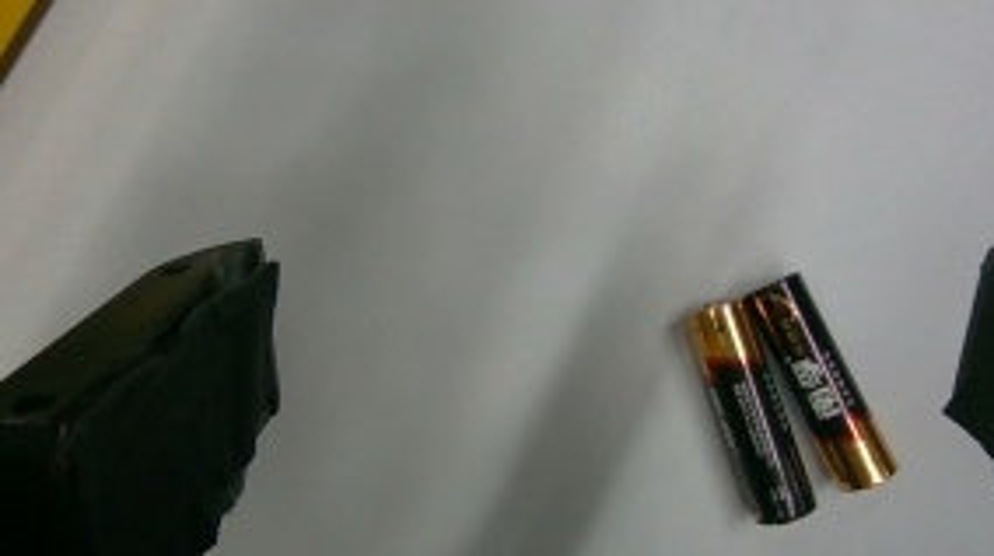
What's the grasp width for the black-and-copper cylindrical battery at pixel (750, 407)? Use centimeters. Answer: The black-and-copper cylindrical battery at pixel (750, 407): about 1.3 cm.
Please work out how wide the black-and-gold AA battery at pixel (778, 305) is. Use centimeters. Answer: Best guess: 1.3 cm.
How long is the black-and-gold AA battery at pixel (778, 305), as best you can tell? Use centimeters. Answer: Estimated 4.8 cm.
